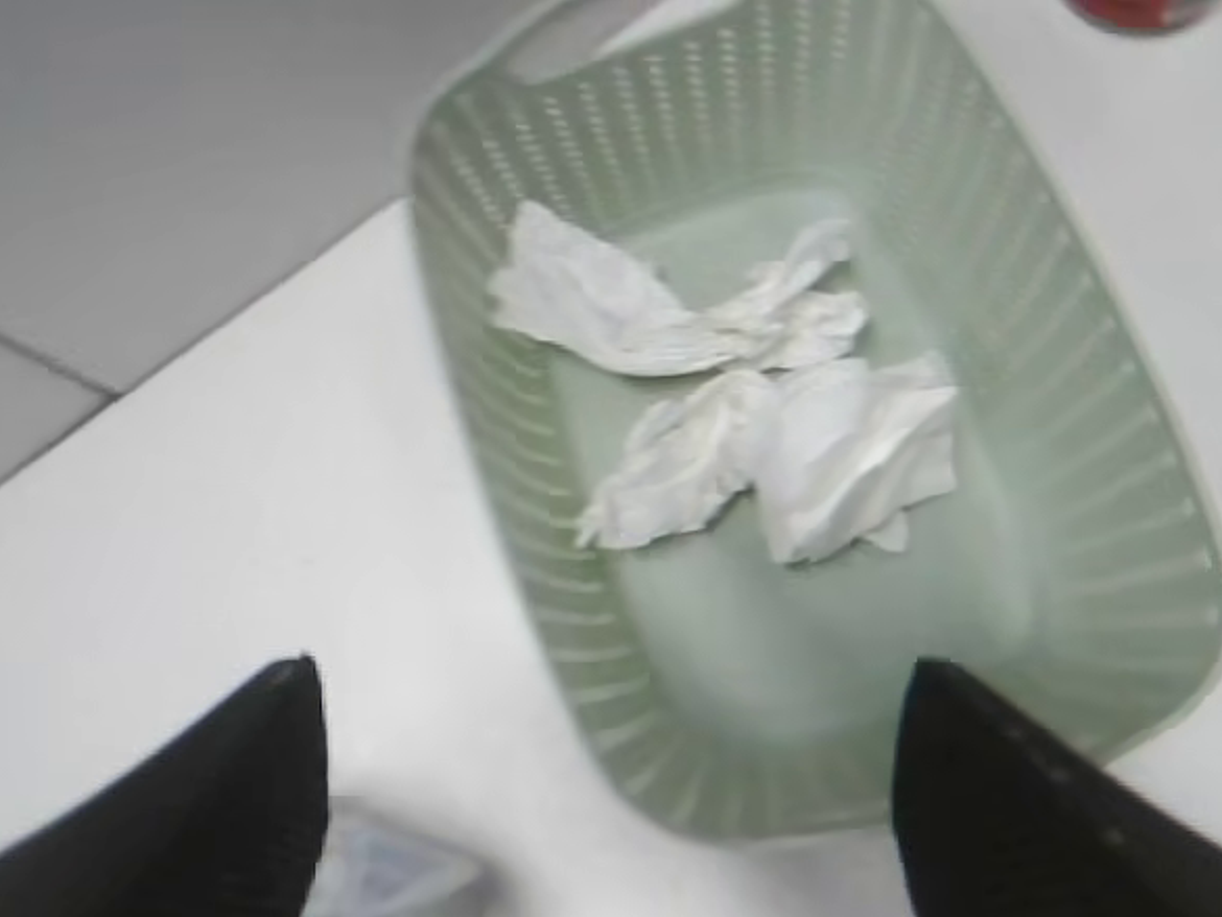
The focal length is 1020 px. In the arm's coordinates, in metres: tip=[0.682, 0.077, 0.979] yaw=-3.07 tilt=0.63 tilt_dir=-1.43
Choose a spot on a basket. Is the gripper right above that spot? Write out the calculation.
Basket: pixel (1085, 516)
Spot straight below the gripper: (629, 744)
Offset right in the picture: about 0.125 m
Offset up in the picture: about 0.062 m
Picture right, in the arm's axes = (cos(yaw), sin(yaw)) = (cos(-3.07), sin(-3.07)) = (-0.997, -0.072)
Picture up, in the arm's axes = (-sin(yaw), cos(yaw)) = (0.072, -0.997)
Move = offset right * picture right + offset up * picture up = 0.125 * (-0.997, -0.072) + 0.062 * (0.072, -0.997) = (-0.120, -0.071) m
New position = tip + move = (0.682, 0.077) + (-0.120, -0.071) = (0.562, 0.006) m
Length of the move = sqrt((-0.120)^2 + (-0.071)^2) = 0.139 m
Lined up (within 0.02 m)? 0.139 >= 0.02, so no
